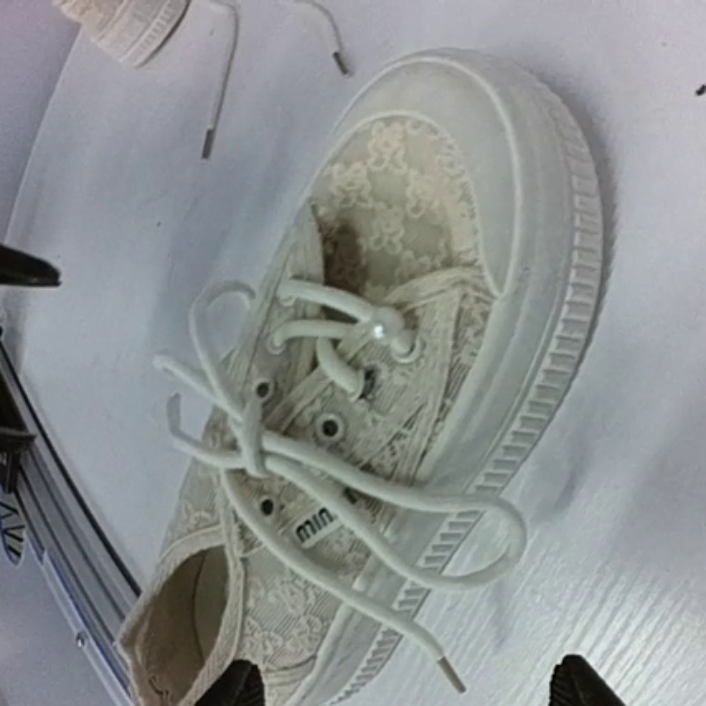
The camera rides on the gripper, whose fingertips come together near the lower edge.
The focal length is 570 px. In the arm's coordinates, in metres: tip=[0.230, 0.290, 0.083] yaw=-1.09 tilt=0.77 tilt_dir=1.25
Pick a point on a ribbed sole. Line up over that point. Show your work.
Ribbed sole: at (558, 367)
Going straight down, the gripper lands at: (574, 576)
Gap right in the image ≈ 0.000 m
Gap up in the image ≈ 0.063 m
Image right, in the arm's axes = (cos(yaw), sin(yaw)) = (cos(-1.09), sin(-1.09)) = (0.462, -0.887)
Image up, in the arm's axes = (-sin(yaw), cos(yaw)) = (0.887, 0.462)
Move = gap right × image right + gap up × image up = 0.000 × (0.462, -0.887) + 0.063 × (0.887, 0.462) = (0.056, 0.029) m
Target = tip + move = (0.230, 0.290) + (0.056, 0.029) = (0.286, 0.319) m
Distance to move = √(0.056² + 0.029²) = 0.063 m
Lined up before the move (within 0.02 m)? 0.063 ≥ 0.02, so no
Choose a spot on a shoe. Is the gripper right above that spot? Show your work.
Shoe: at (396, 371)
Going straight down, the gripper lands at: (574, 576)
Gap right in the image ≈ -0.033 m
Gap up in the image ≈ 0.061 m
Image right, in the arm's axes = (cos(yaw), sin(yaw)) = (cos(-1.09), sin(-1.09)) = (0.462, -0.887)
Image up, in the arm's axes = (-sin(yaw), cos(yaw)) = (0.887, 0.462)
Move = gap right × image right + gap up × image up = -0.033 × (0.462, -0.887) + 0.061 × (0.887, 0.462) = (0.039, 0.057) m
Target = tip + move = (0.230, 0.290) + (0.039, 0.057) = (0.269, 0.347) m
Distance to move = √(0.039² + 0.057²) = 0.069 m
Lined up (within 0.02 m)? 0.069 ≥ 0.02, so no
